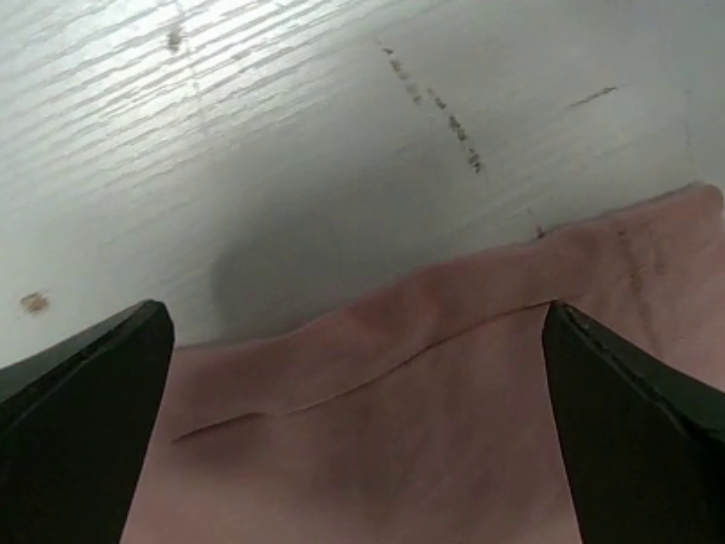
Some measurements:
| the pink cloth at column 352, row 498 distance (gripper tips) | 65 millimetres. |
